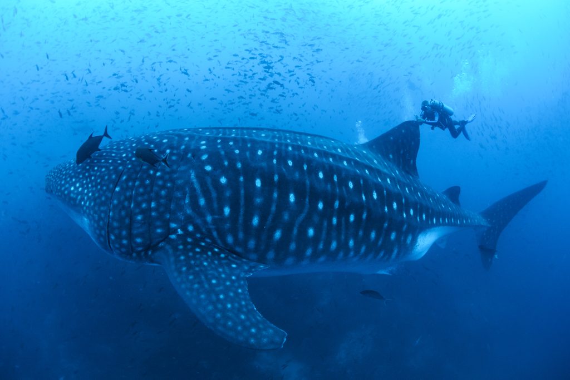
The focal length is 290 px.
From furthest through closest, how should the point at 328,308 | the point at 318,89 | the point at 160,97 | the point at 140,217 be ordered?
the point at 318,89 > the point at 160,97 > the point at 328,308 > the point at 140,217

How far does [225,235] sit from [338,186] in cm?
165

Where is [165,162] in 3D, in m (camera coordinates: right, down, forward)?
(-1.37, -0.31, 3.35)

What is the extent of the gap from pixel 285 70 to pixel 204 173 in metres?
67.9

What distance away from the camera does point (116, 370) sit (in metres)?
8.26

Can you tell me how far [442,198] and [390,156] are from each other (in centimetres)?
159

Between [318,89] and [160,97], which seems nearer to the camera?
[160,97]

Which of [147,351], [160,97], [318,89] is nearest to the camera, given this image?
[147,351]

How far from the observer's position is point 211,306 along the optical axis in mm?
2877

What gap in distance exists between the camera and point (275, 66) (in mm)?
61500

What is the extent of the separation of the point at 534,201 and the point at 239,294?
243 feet

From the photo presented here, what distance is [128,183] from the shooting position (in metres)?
3.49

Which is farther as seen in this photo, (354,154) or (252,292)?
(252,292)

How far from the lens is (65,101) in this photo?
151 feet

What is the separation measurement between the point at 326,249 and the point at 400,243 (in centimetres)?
171

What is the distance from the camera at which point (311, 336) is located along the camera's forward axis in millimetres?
9094

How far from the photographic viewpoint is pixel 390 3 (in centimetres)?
7175

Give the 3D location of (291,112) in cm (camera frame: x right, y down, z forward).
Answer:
(142, -1596, 5984)

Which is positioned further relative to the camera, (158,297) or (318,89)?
(318,89)

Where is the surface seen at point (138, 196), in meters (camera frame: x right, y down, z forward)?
(-1.70, 0.08, 3.40)

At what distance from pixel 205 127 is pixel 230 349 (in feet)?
21.8

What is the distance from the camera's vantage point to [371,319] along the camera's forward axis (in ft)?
34.4

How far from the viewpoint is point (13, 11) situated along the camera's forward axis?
63500mm
